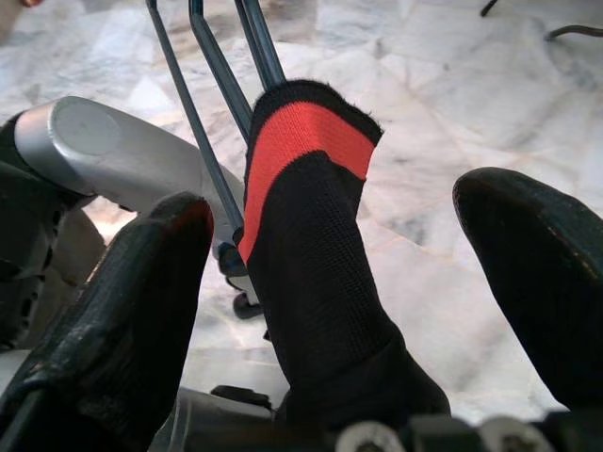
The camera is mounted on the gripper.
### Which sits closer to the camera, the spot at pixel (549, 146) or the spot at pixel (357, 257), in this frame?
spot at pixel (357, 257)

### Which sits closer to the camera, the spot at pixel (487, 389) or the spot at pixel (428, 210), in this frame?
spot at pixel (487, 389)

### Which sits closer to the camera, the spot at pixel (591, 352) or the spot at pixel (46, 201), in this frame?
spot at pixel (591, 352)

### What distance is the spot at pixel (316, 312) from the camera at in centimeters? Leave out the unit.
7.8

